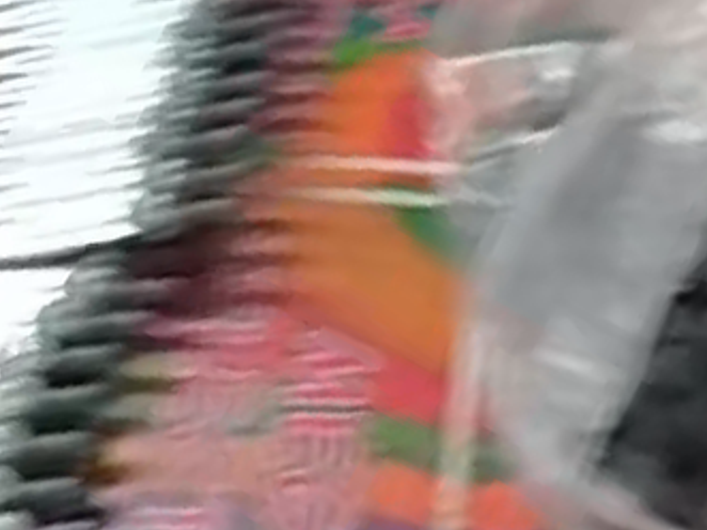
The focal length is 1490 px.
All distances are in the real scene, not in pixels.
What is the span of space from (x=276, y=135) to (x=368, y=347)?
0.268 ft

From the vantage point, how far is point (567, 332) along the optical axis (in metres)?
0.407

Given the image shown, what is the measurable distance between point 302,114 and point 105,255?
93 millimetres

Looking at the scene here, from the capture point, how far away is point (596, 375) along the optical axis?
0.403 metres

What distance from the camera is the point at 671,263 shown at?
1.330ft

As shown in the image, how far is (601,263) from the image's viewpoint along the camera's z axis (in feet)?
1.346

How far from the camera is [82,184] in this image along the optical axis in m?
0.463

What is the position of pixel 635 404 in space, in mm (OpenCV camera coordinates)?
(75, 37, 397)

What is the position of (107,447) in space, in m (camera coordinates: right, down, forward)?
(-0.066, 0.049, 0.415)

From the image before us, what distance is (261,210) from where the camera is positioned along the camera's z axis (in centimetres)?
46.5

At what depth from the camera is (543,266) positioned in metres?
0.412

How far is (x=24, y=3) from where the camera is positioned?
542 mm

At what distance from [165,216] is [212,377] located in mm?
50

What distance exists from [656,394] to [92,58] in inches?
8.91

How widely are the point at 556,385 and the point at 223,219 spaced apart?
11.8 cm

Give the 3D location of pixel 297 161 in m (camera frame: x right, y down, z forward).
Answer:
(-0.018, -0.034, 0.480)

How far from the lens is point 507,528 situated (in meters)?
0.399

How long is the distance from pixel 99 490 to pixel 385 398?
0.273 feet
